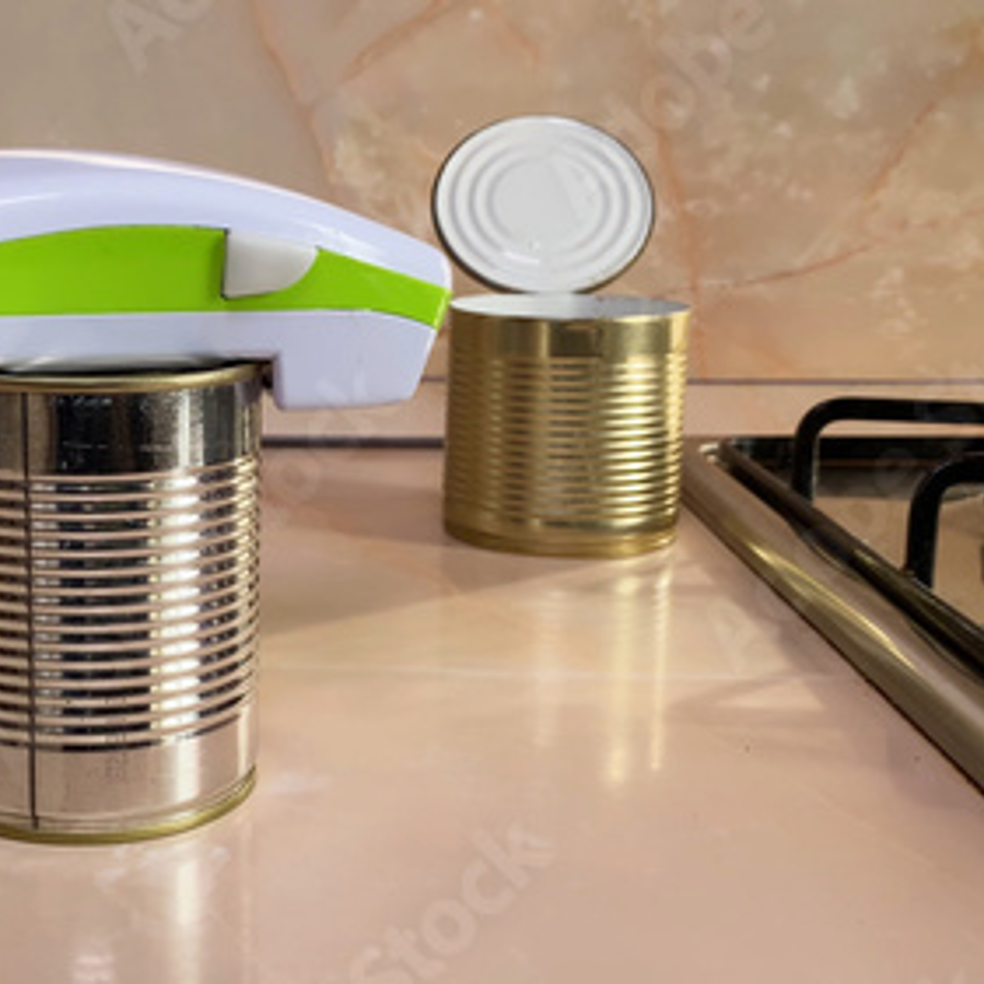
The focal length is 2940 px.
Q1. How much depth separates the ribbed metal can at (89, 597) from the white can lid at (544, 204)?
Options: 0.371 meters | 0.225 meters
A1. 0.371 meters

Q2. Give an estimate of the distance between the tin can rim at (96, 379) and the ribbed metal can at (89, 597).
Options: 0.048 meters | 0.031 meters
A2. 0.048 meters

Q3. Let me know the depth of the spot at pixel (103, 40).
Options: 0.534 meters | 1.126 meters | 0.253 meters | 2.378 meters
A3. 1.126 meters

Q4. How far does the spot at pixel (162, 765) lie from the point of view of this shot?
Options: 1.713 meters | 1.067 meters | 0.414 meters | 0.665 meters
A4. 0.665 meters

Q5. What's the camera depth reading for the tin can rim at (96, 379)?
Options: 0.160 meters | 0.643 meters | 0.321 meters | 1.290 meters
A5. 0.643 meters

